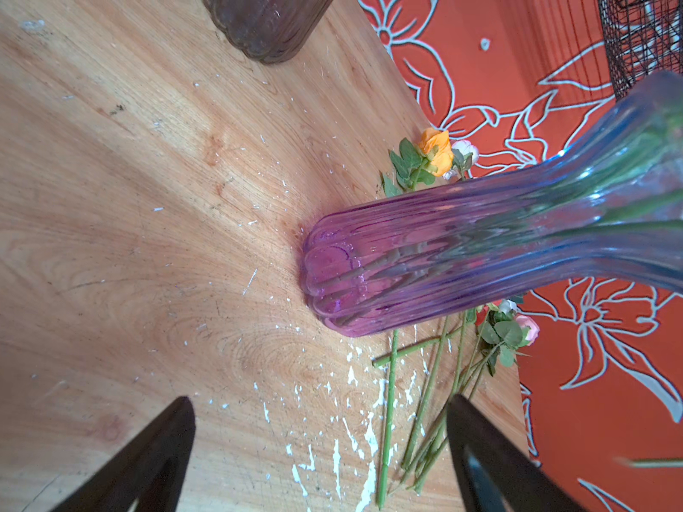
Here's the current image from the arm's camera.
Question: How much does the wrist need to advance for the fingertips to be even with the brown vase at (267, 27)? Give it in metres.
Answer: 0.226

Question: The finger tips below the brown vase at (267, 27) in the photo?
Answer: yes

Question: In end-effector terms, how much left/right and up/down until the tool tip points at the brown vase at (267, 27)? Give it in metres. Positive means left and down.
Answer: +0.039, -0.133

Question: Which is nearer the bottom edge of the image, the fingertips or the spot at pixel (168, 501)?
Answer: the spot at pixel (168, 501)

